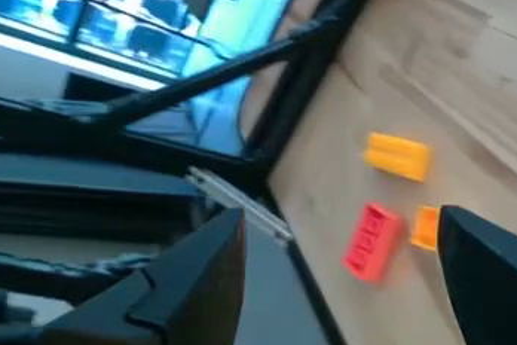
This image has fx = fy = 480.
**When the gripper slides sideways to push the yellow block seen at (427, 219), which side of the gripper trails, right or left, from the camera's view?**
Left.

**A scanner reads this picture one horizontal line at a time, beginning with the bottom line. Which of the yellow block seen at (427, 219) or the small orange block seen at (397, 155) does it reach first?**
The yellow block.

